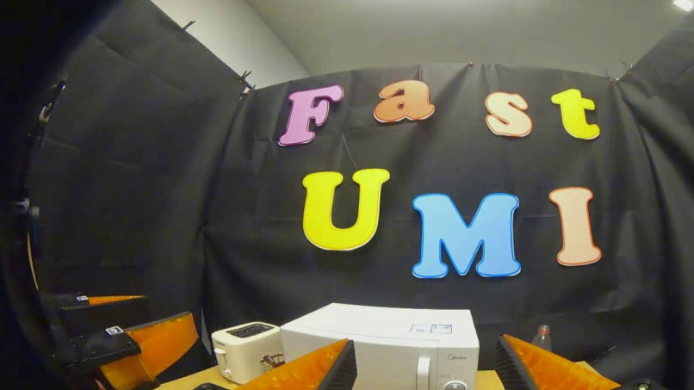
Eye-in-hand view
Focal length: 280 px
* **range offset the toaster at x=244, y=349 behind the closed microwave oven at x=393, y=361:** 129 mm
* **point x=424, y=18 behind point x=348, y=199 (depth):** 818 mm
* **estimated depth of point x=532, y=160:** 793 mm
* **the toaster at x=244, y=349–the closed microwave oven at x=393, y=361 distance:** 377 mm
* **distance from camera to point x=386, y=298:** 831 mm
